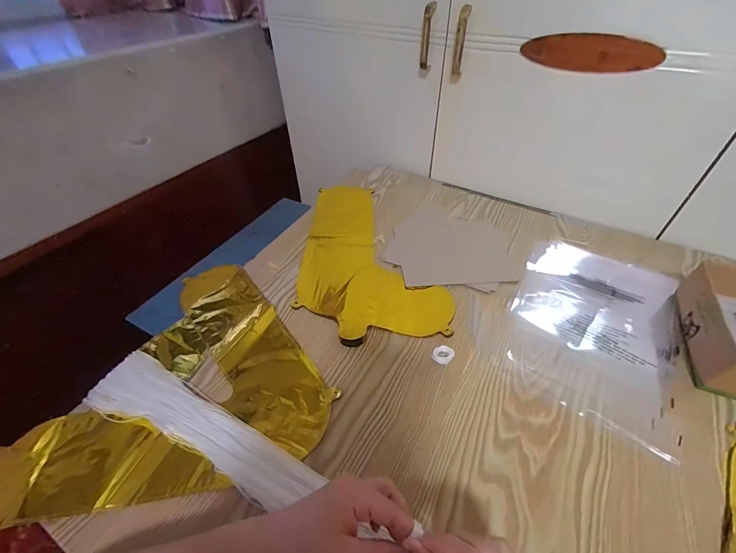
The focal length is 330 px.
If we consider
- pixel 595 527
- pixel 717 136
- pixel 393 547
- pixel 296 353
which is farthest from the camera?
pixel 717 136

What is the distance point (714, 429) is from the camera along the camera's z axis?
387 millimetres

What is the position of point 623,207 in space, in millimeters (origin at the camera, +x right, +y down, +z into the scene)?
(498, -134, 650)

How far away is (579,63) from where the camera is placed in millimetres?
544

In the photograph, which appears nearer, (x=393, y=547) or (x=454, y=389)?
(x=393, y=547)

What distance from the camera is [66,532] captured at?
32.3 centimetres

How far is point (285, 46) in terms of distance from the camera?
2.781 ft

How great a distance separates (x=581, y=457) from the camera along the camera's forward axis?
368mm

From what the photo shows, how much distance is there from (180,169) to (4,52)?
57.53 inches

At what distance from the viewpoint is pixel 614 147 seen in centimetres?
62.0

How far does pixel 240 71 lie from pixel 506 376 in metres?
1.12

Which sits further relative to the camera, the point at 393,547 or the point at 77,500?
the point at 77,500

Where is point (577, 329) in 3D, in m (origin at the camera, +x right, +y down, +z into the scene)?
(0.302, 0.076, 0.481)

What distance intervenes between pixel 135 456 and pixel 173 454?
0.04m

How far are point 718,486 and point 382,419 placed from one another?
1.163ft

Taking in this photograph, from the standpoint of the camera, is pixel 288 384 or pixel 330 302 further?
pixel 330 302

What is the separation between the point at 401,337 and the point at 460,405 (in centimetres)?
12.0

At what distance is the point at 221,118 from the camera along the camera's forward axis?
1.02 meters

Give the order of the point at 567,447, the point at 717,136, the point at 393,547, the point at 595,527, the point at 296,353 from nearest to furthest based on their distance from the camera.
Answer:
the point at 393,547
the point at 595,527
the point at 567,447
the point at 296,353
the point at 717,136

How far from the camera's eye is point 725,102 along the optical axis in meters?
0.50

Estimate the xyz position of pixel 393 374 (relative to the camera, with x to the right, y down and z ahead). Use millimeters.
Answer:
(34, 130, 442)

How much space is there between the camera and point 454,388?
0.43m

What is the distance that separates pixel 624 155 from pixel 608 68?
0.16 meters
